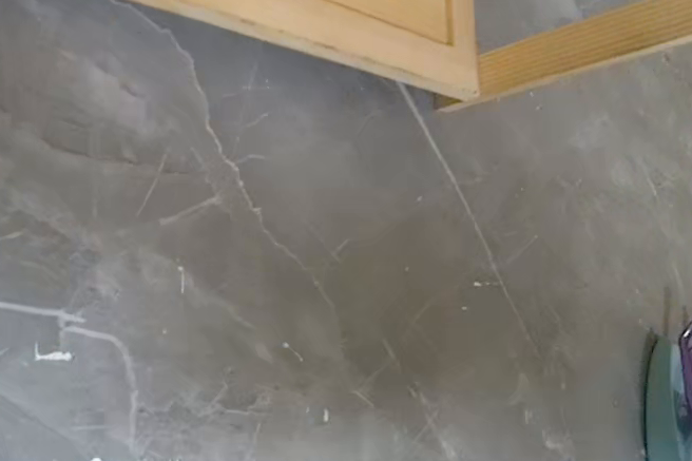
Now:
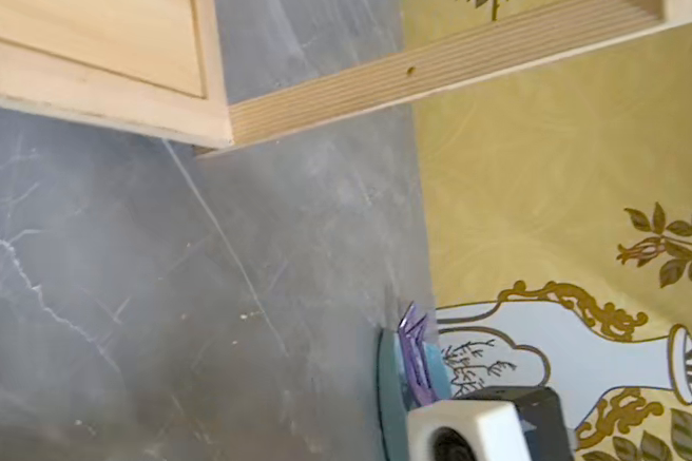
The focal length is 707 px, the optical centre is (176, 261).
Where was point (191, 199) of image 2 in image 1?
[428, 153]
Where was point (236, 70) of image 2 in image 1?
[492, 22]
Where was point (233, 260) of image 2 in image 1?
[472, 222]
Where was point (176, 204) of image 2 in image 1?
[411, 154]
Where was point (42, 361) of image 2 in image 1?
[256, 278]
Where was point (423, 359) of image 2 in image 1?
out of view
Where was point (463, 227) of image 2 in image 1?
out of view
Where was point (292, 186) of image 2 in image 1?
[553, 156]
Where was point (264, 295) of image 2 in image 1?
[505, 267]
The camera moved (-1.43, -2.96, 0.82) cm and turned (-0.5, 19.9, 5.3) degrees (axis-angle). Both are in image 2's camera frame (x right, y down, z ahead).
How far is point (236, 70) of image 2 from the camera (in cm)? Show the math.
In image 1: (492, 22)
Lens distortion: small, but non-square pixels can throw off triangulation
Depth ~ 42.6 cm
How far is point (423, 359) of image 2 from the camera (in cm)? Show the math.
In image 1: out of view, so can't triangulate
Depth ~ 61.8 cm
